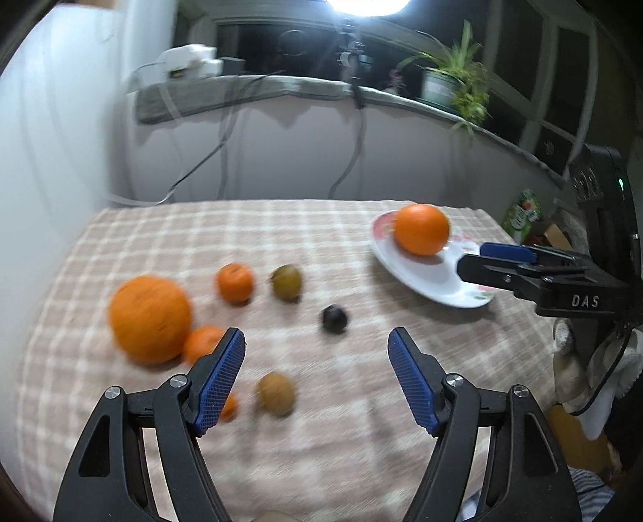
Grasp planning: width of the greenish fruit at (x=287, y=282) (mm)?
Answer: 30
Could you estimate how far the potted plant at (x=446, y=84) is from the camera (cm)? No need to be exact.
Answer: 44
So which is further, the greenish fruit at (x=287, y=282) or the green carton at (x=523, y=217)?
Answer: green carton
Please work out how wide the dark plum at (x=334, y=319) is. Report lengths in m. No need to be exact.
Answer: 0.02
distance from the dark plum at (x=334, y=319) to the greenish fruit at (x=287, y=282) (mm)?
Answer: 53
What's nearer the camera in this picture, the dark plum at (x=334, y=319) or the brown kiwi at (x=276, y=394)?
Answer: brown kiwi
